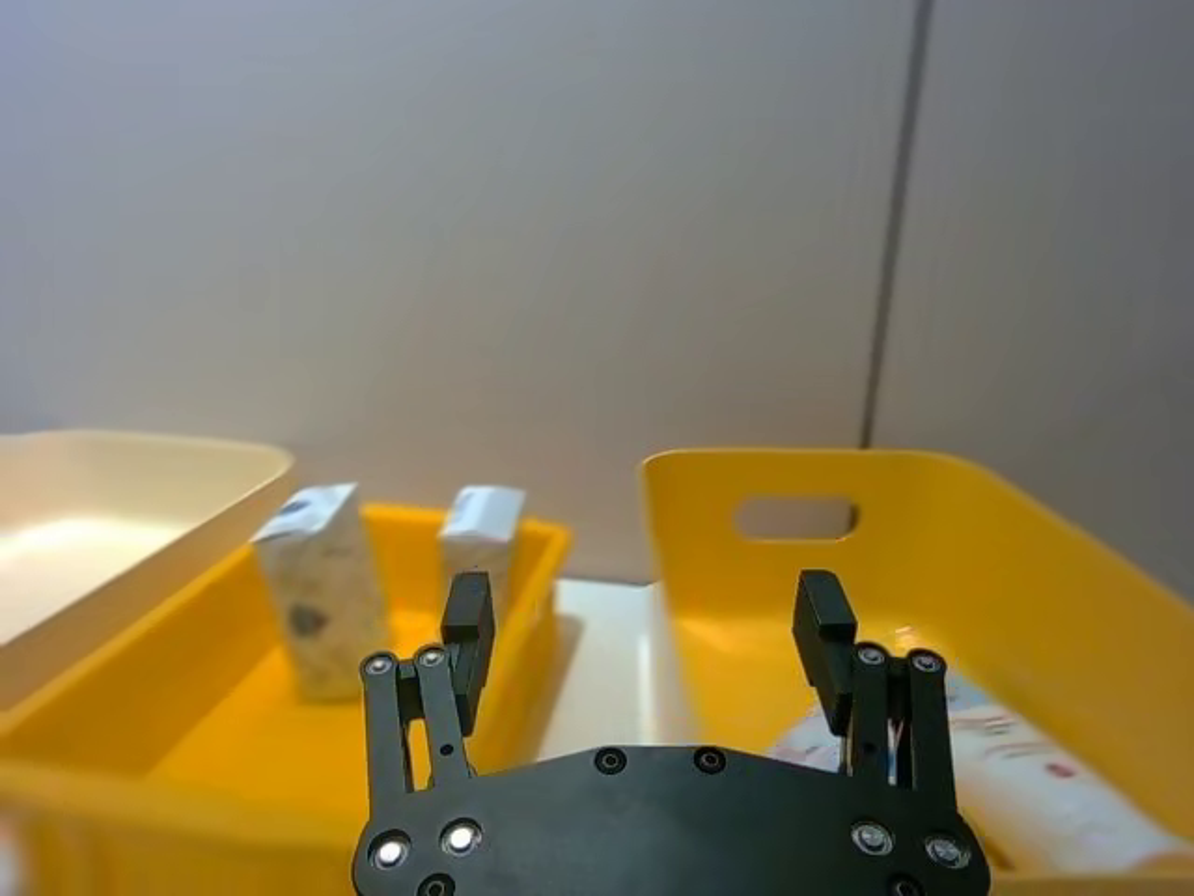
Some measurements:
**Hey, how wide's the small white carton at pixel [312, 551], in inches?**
2.2 in

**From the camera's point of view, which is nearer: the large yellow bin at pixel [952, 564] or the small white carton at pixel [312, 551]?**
The small white carton

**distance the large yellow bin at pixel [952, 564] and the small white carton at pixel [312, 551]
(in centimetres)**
36.1 cm

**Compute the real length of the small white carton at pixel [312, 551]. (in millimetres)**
110 mm

